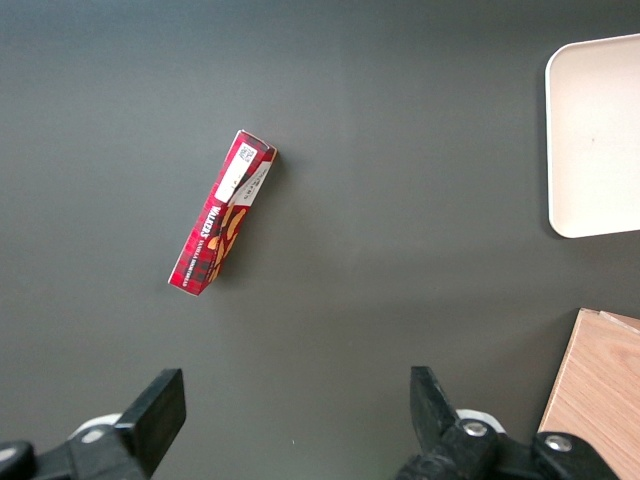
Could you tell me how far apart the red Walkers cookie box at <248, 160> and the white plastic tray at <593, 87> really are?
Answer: It comes to 489 millimeters.
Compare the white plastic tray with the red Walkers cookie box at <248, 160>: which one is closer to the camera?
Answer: That would be the red Walkers cookie box.
